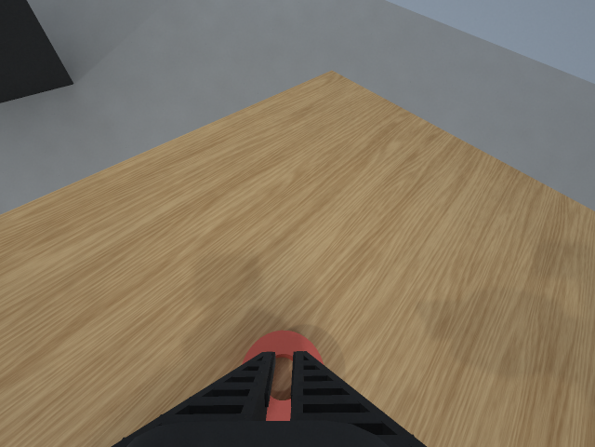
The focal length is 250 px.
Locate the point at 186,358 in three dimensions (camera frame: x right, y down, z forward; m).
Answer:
(-0.095, 0.114, 0.217)

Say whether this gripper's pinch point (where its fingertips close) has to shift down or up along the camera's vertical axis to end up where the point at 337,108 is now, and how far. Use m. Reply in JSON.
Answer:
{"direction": "up", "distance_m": 0.276}

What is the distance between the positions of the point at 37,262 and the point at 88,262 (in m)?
0.04

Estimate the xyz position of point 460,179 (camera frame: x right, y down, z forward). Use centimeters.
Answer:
(26.1, -7.1, 40.7)

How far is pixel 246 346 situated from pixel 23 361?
17.2 cm

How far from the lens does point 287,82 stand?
76.57 inches

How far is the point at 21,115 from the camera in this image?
135.9 cm

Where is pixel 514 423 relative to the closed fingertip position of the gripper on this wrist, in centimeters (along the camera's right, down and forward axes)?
(19.5, 11.4, 10.8)

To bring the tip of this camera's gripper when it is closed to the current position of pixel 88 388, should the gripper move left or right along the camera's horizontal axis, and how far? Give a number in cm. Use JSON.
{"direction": "left", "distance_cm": 15.5}

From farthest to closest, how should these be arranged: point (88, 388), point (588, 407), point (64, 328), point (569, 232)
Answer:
point (569, 232) → point (588, 407) → point (64, 328) → point (88, 388)

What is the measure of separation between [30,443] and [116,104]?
182.3 cm

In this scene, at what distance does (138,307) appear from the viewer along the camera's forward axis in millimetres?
234

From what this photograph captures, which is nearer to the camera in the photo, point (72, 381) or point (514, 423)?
point (72, 381)

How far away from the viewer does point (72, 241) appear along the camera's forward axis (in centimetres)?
26.1

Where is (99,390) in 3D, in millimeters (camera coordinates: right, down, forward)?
(-153, 129, 197)

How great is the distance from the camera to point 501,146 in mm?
1833

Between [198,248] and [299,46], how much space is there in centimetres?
267.5

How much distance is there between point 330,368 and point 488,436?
141 mm

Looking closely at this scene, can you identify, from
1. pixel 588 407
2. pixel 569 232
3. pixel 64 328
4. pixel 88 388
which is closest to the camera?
pixel 88 388

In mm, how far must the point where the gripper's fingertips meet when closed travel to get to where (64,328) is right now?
221

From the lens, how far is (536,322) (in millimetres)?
280

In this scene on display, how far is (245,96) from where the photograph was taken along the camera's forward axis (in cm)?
175.6

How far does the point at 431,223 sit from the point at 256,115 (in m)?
0.32

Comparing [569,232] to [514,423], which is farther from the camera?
[569,232]

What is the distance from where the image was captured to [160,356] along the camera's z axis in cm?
21.5

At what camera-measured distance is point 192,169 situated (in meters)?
0.34
